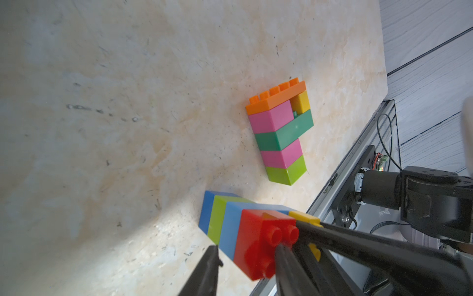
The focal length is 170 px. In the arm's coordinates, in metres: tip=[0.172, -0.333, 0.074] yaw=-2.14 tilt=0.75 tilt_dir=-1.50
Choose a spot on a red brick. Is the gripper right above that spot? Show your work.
Red brick: at (256, 238)
Going straight down, the gripper lands at: (242, 250)
Error right in the picture ≈ 0.001 m
Error up in the picture ≈ 0.011 m
Picture right, in the arm's axes = (cos(yaw), sin(yaw)) = (cos(-2.14), sin(-2.14)) = (-0.539, -0.842)
Picture up, in the arm's axes = (-sin(yaw), cos(yaw)) = (0.842, -0.539)
Move = error right × picture right + error up × picture up = 0.001 × (-0.539, -0.842) + 0.011 × (0.842, -0.539) = (0.009, -0.007) m
Goal = tip + move = (0.172, -0.333) + (0.009, -0.007) = (0.181, -0.340) m
Length of the move = √(0.009² + (-0.007)²) = 0.011 m
Lined up (within 0.02 m)? 0.011 < 0.02, so yes
